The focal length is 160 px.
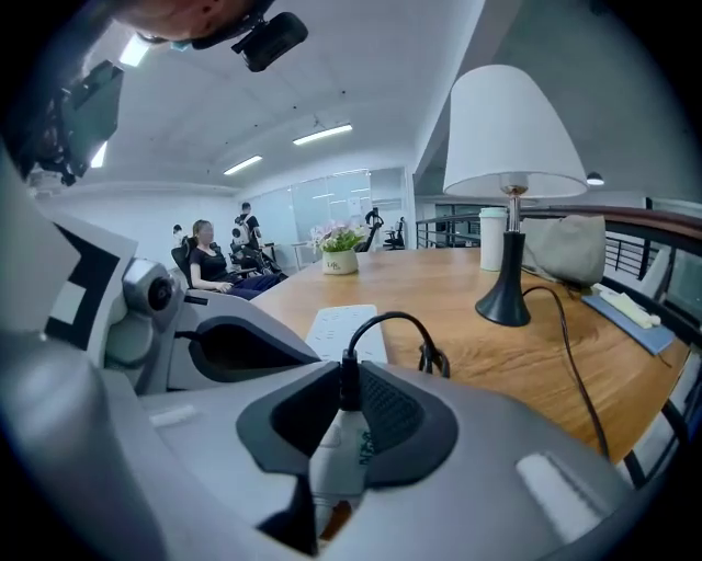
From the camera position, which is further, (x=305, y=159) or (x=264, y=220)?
(x=264, y=220)

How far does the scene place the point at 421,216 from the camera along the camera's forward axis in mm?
5458

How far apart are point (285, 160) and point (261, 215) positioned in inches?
66.29

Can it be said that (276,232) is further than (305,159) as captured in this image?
Yes

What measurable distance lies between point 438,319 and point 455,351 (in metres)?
0.07

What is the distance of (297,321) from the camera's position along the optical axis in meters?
0.28

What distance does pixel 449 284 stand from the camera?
14.45 inches

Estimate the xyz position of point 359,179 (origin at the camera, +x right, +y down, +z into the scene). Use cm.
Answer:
(21.4, -244.1, 361.4)

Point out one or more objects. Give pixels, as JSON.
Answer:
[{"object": "white plug", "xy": [338, 461]}, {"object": "black cord", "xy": [402, 316]}]

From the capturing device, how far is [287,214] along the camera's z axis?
416.0 centimetres

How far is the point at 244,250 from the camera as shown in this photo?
2264mm

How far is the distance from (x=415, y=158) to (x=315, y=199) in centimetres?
257.6

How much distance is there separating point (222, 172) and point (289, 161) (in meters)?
2.09

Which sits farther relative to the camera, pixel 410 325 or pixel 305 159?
pixel 305 159

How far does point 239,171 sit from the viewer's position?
3.89 meters

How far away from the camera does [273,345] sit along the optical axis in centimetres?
10.5

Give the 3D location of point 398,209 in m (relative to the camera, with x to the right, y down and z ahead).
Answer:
(1.292, -1.897, 4.139)

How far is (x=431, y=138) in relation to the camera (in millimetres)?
1761
